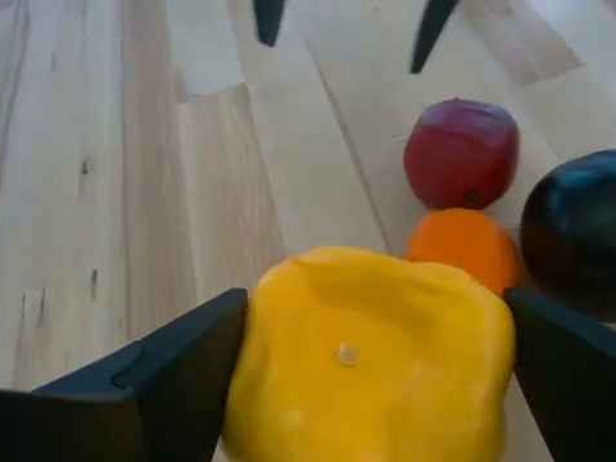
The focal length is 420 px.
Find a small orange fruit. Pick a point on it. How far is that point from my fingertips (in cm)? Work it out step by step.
Where the fingertips would meet: at (381, 308), depth ≈ 11.0 cm
Small orange fruit: at (462, 248), depth ≈ 14.6 cm
Forward = object depth - fingertip depth = 14.6 - 11.0 = 3.6 cm
Right of the fingertips ≈ 3.2 cm
Down from the fingertips ≈ -1.4 cm
Straight-line distance = √(forward² + right² + down²) = √(3.6² + 3.2² + (-1.4)²) = 5.0 cm
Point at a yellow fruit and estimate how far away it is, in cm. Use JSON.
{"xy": [372, 353], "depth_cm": 9.3}
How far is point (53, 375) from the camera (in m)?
0.182
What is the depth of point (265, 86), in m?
0.248
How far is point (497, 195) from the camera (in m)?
0.165
